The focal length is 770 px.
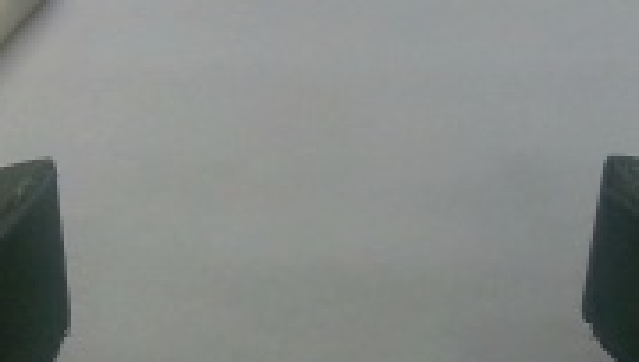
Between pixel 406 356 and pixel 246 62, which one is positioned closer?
pixel 406 356

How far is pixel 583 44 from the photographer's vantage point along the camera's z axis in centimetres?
15.6

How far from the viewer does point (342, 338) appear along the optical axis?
0.127 m

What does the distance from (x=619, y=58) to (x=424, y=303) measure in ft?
0.212

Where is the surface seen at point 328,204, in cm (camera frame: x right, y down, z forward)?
(0.1, 0.4, 13.9)

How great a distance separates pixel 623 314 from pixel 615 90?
6.7cm

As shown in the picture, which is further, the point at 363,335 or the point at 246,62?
the point at 246,62

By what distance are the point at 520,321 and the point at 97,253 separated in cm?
7.3

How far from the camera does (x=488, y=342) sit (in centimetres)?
12.7

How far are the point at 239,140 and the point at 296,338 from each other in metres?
0.040

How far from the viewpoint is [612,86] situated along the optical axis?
151 millimetres

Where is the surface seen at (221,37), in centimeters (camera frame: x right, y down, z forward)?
(-2.0, -2.9, 15.8)

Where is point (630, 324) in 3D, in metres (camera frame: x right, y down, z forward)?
(0.037, 0.017, 0.095)

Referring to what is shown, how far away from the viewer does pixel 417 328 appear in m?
0.128

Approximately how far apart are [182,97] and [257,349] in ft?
0.174

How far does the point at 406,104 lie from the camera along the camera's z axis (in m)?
0.149

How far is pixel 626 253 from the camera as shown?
9.4 cm

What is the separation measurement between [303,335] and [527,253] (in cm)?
4.1

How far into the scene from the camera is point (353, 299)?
130mm

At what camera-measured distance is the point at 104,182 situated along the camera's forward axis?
0.464 feet
